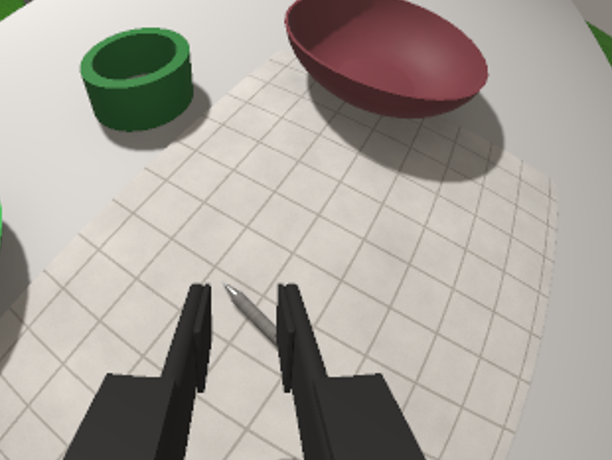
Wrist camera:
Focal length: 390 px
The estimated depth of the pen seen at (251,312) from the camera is 8.7 in.
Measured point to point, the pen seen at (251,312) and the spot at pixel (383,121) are 8.5 in apart.
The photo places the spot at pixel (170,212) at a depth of 10.1 in.
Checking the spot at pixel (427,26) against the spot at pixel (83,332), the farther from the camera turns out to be the spot at pixel (427,26).
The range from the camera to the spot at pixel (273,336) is 8.5 in.
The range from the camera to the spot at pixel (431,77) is 14.7 in.
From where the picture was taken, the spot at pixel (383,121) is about 13.4 in away.
